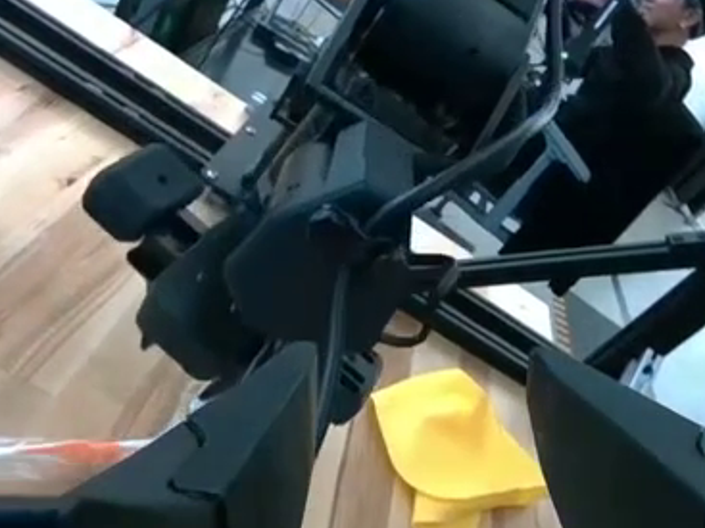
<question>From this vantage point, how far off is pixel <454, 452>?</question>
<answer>458mm.</answer>
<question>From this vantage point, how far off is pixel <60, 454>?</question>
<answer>327mm.</answer>
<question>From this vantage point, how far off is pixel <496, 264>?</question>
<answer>563mm.</answer>
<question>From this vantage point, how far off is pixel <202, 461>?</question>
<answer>66mm.</answer>
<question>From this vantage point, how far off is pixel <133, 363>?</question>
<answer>393mm.</answer>
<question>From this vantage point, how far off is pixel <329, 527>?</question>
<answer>387mm.</answer>
